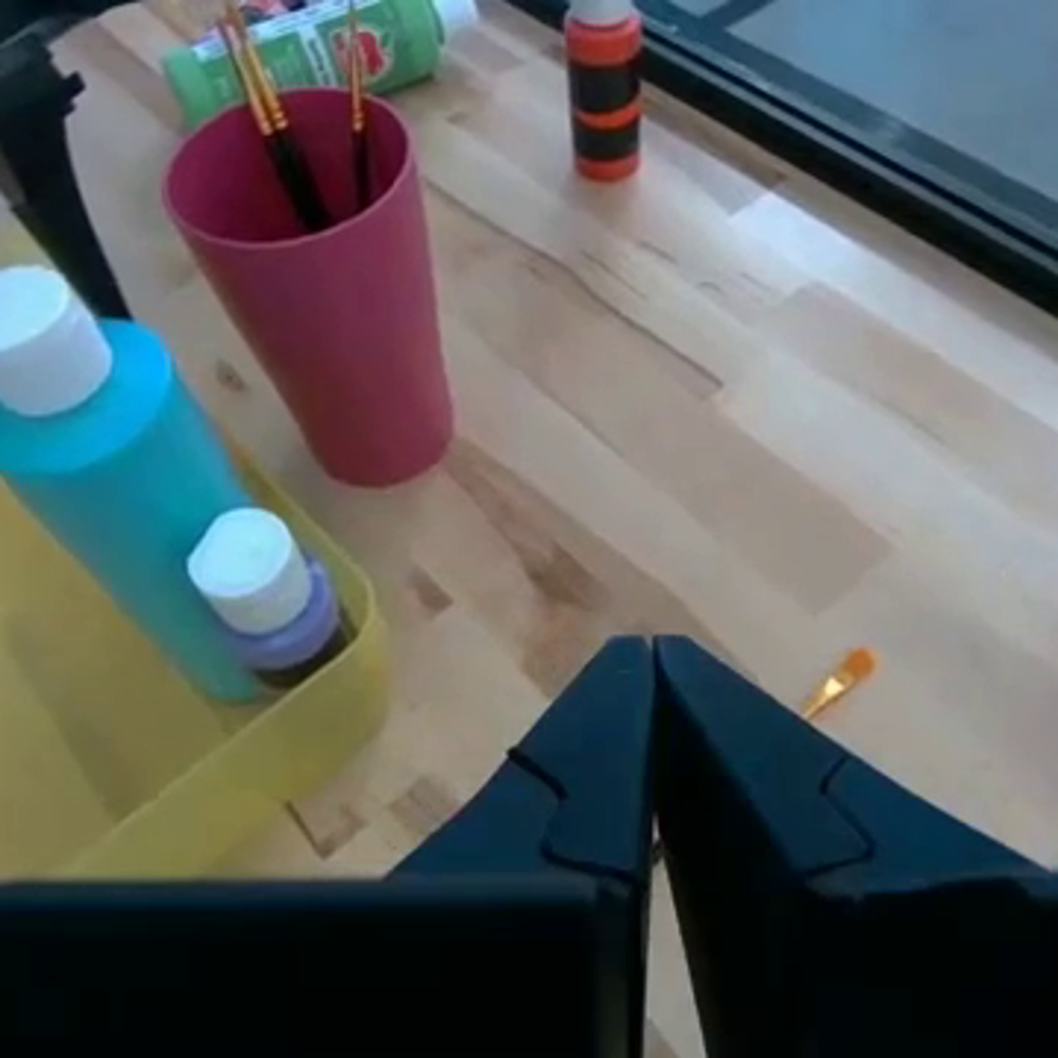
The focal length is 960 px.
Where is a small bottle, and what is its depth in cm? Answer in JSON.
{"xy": [265, 586], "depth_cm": 24.0}
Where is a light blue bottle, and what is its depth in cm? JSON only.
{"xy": [89, 427], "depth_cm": 21.8}
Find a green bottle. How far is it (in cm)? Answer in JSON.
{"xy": [201, 69], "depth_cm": 46.3}
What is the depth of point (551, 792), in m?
0.069
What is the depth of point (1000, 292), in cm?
41.3
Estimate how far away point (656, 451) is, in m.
0.378
